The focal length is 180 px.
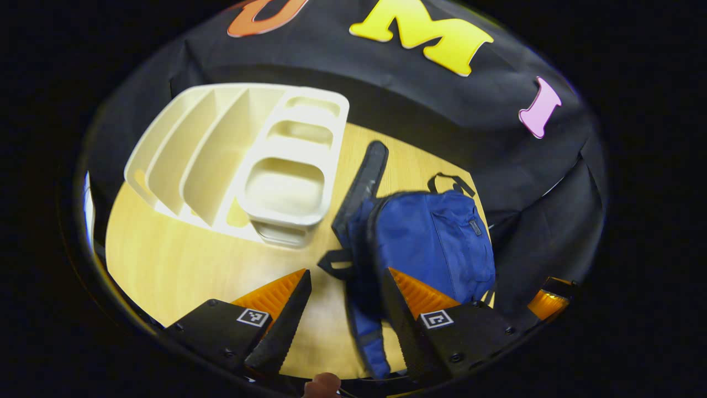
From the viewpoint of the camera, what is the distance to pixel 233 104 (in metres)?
0.188

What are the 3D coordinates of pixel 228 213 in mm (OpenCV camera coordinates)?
(-223, 22, 263)

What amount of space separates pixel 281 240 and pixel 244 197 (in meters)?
0.110

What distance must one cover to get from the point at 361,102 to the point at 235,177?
40.6cm

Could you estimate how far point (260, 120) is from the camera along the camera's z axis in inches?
10.70

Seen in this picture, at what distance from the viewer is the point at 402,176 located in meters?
0.474

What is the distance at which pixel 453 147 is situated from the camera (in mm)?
535

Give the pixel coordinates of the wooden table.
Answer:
(182, 260)

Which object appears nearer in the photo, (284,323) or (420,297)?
(284,323)

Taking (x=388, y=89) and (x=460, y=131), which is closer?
(x=388, y=89)

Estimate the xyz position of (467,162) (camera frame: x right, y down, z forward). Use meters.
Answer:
(0.463, -0.180, 0.590)

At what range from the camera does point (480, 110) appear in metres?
0.357

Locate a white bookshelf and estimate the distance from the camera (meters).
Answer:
(237,155), 0.283 meters

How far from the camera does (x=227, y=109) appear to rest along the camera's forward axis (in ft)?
0.579

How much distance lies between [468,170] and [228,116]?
0.816m

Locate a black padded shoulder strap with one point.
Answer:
(364, 182)

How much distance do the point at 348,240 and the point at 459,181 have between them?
503mm

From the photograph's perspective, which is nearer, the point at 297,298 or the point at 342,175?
the point at 297,298

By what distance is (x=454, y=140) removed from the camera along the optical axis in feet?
1.639

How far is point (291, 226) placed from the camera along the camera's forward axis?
0.589 ft

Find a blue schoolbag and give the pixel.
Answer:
(436, 243)
